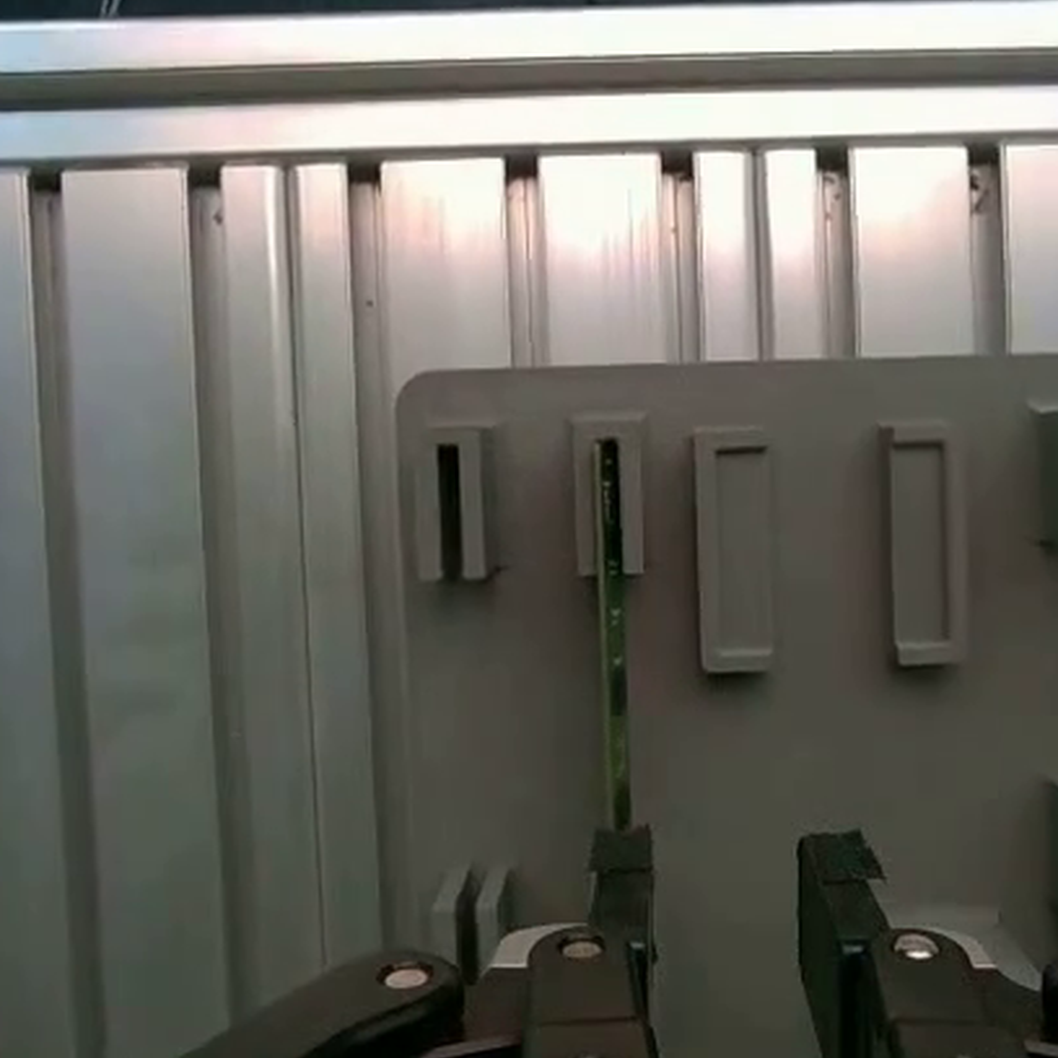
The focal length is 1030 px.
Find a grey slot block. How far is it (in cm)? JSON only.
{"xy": [921, 452], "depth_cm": 24.9}
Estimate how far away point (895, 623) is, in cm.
25.0
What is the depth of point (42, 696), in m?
0.258
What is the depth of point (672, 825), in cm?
25.7
